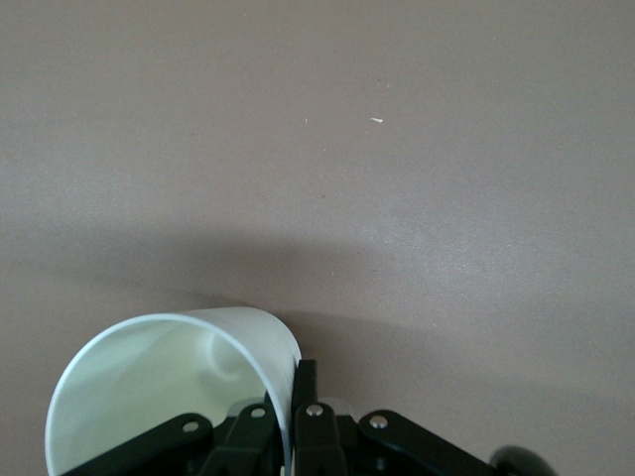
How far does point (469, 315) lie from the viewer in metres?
0.204

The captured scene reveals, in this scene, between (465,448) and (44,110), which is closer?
(465,448)

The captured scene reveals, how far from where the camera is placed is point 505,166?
20.6 cm

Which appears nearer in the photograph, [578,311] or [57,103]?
[578,311]

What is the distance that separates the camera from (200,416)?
0.113m

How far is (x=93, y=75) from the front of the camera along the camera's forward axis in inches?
8.72

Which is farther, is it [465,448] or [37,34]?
[37,34]

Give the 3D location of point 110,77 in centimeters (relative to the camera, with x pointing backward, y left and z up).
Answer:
(-22.1, 12.2, 9.4)

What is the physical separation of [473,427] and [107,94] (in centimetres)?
27.5

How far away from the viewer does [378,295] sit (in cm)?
20.7

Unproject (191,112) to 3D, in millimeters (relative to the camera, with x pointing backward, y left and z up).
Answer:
(-217, 73, 72)

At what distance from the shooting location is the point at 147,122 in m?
0.218

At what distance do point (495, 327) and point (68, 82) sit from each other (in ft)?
0.911

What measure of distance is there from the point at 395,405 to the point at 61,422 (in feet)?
0.494

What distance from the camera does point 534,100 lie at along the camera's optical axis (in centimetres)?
20.7

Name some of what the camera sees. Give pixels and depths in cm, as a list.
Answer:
- cup (150, 388): 16.9 cm

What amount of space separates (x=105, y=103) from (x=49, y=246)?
0.088 meters

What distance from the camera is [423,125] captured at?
209 millimetres
